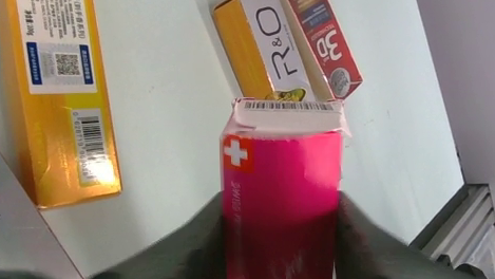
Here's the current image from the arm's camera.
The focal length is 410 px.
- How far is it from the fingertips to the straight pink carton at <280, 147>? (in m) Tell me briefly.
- My estimate: 0.045 m.
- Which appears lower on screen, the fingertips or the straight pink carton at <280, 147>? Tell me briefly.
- The fingertips are lower in the image.
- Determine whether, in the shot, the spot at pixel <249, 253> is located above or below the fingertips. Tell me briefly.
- The spot at pixel <249, 253> appears below the fingertips in the shot.
